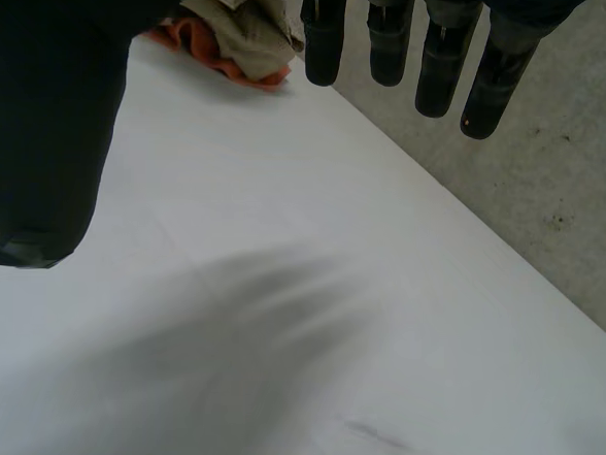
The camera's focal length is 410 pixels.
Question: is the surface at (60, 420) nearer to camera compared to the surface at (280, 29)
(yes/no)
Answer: yes

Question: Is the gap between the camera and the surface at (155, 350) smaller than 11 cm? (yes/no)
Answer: no

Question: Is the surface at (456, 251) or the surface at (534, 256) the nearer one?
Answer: the surface at (456, 251)

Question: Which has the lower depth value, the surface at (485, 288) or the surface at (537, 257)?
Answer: the surface at (485, 288)

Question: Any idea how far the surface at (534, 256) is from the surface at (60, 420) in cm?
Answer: approx. 64.4 cm

